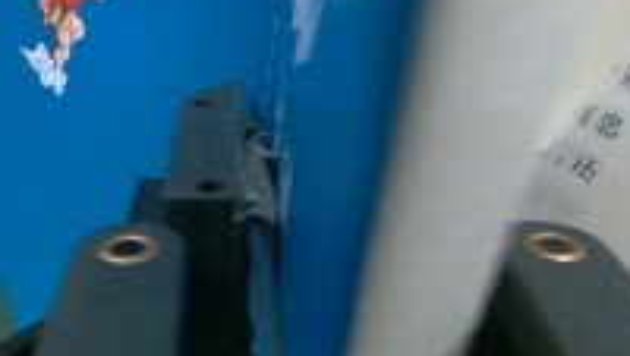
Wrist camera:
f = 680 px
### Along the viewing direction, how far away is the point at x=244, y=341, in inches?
Around 3.4 in.

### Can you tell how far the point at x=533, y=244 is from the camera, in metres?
Around 0.080 m.

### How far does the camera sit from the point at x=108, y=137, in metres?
Around 0.161 m.

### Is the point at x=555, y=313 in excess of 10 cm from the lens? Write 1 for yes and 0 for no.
0

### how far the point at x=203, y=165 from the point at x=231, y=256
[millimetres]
Around 14 mm.

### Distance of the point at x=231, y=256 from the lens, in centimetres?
Around 8.2 cm.

